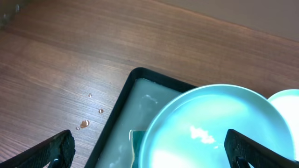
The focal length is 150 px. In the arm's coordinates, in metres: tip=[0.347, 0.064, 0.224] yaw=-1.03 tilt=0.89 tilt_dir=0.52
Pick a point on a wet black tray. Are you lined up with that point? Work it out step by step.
Wet black tray: at (122, 100)
Where the gripper would land if lowered vertically: (144, 149)
Error right in the image: about -0.052 m
Error up in the image: about 0.099 m
Image right, in the arm's axes = (cos(yaw), sin(yaw)) = (cos(-1.03), sin(-1.03)) = (0.515, -0.857)
Image up, in the arm's axes = (-sin(yaw), cos(yaw)) = (0.857, 0.515)
Move = error right * image right + error up * image up = -0.052 * (0.515, -0.857) + 0.099 * (0.857, 0.515) = (0.058, 0.096) m
Goal = tip + move = (0.347, 0.064) + (0.058, 0.096) = (0.405, 0.160) m
Distance to move = sqrt(0.058^2 + 0.096^2) = 0.112 m
Lined up (within 0.02 m)? 0.112 >= 0.02, so no
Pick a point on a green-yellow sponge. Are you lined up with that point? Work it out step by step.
Green-yellow sponge: at (136, 145)
Where the gripper would land if lowered vertically: (144, 149)
Error right in the image: about -0.018 m
Error up in the image: about 0.006 m
Image right, in the arm's axes = (cos(yaw), sin(yaw)) = (cos(-1.03), sin(-1.03)) = (0.515, -0.857)
Image up, in the arm's axes = (-sin(yaw), cos(yaw)) = (0.857, 0.515)
Move = error right * image right + error up * image up = -0.018 * (0.515, -0.857) + 0.006 * (0.857, 0.515) = (-0.004, 0.019) m
Goal = tip + move = (0.347, 0.064) + (-0.004, 0.019) = (0.343, 0.083) m
Distance to move = sqrt((-0.004)^2 + 0.019^2) = 0.019 m
Lined up (within 0.02 m)? 0.019 < 0.02, so yes
